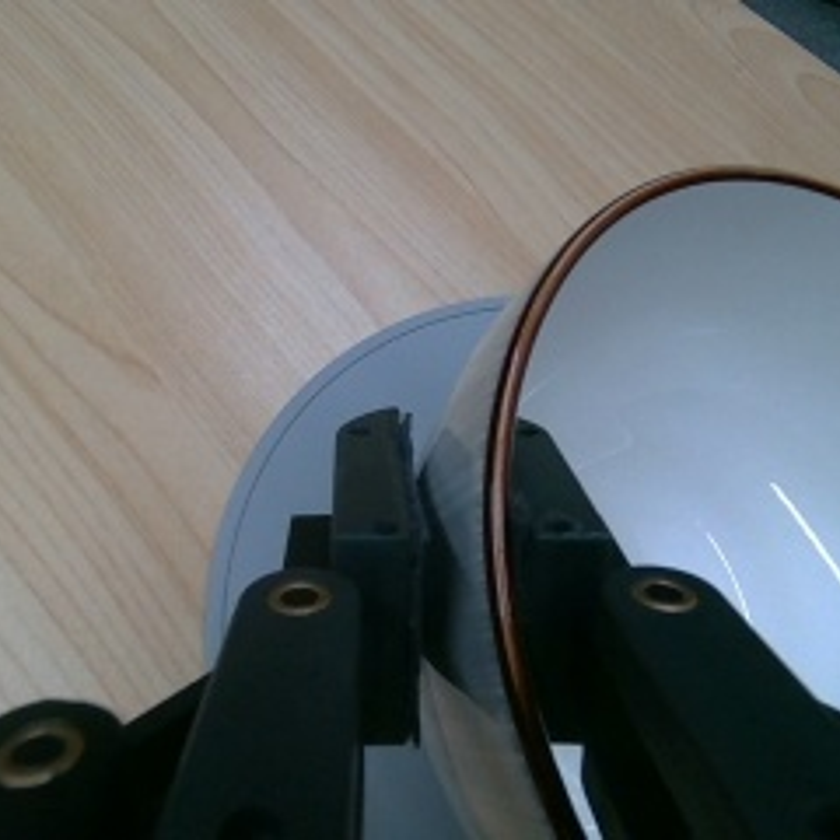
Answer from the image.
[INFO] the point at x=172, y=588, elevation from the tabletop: 0.00 m
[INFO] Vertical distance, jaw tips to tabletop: 0.06 m
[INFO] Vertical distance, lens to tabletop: 0.16 m
